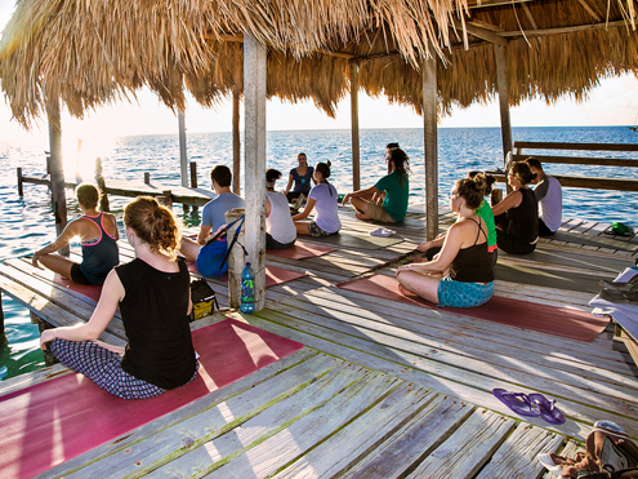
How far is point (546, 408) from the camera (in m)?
2.207
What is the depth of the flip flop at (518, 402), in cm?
228.9
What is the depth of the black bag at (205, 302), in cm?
360.4
